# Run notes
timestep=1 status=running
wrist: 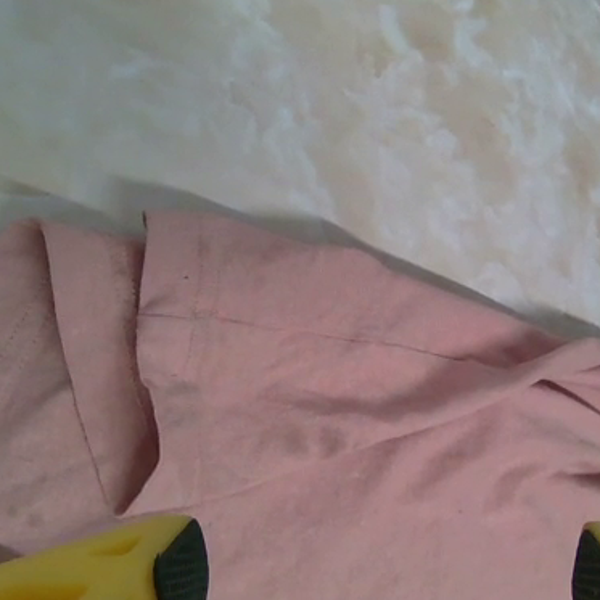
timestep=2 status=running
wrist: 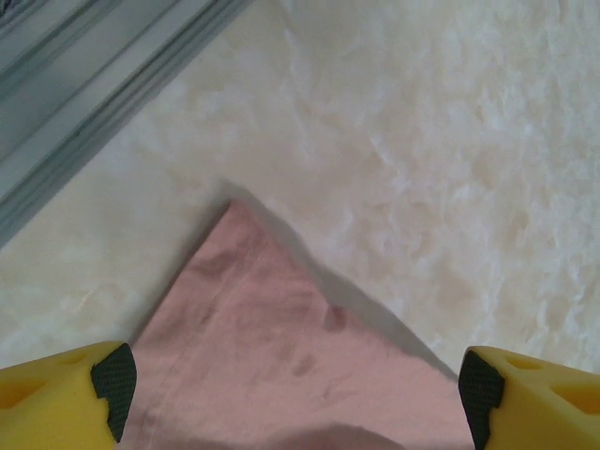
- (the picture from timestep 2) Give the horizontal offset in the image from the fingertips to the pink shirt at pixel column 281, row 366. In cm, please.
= 0.8 left
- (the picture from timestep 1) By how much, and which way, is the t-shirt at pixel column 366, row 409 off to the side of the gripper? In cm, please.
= 1.0 left
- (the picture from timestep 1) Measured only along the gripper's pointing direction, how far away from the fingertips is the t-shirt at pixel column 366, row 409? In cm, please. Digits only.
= 14.2
